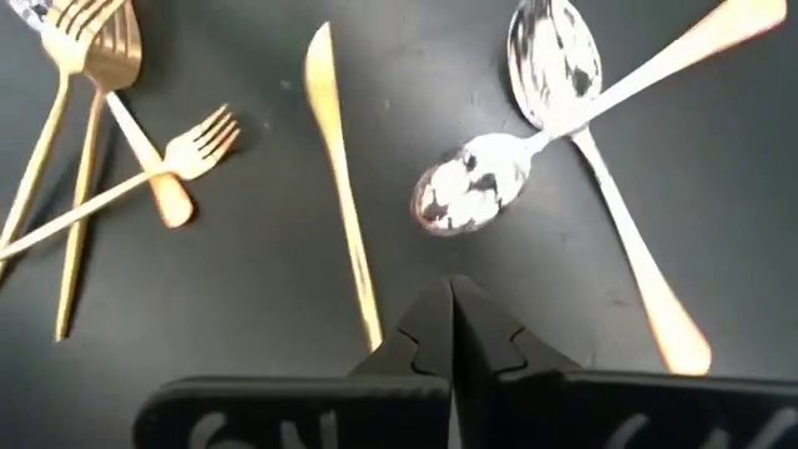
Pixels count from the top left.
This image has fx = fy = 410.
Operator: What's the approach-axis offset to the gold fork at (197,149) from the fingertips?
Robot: 13.3cm
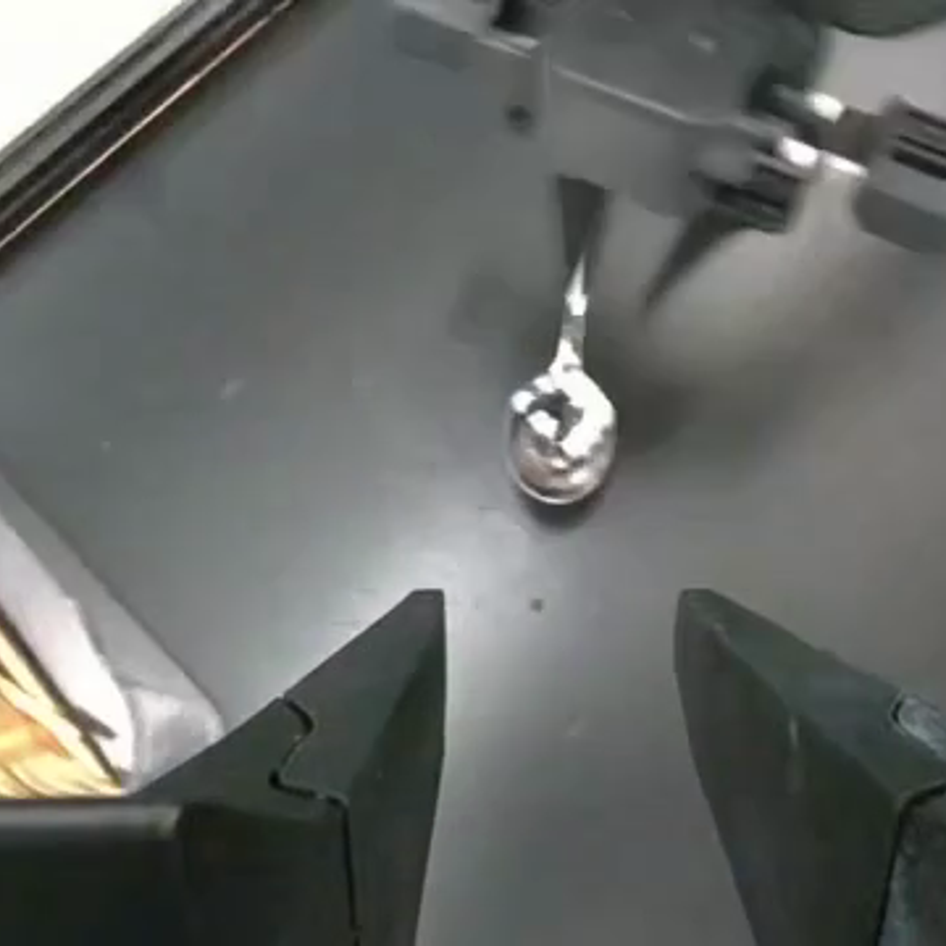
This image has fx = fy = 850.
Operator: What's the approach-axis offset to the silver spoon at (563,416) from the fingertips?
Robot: 23.5cm
